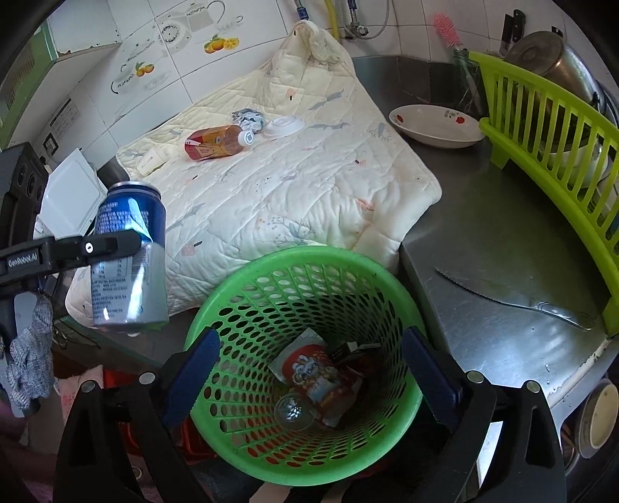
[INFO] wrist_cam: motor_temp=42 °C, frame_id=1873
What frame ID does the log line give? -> The frame ID is 1873.
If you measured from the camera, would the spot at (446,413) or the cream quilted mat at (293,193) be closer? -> the spot at (446,413)
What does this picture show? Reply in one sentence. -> A kitchen counter with a cream quilted mat, a green basket holding some rubbish, a dish rack, and a blue and silver can held by a device on the left.
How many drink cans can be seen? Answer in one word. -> One
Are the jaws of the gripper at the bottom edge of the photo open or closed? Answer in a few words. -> They are wide open.
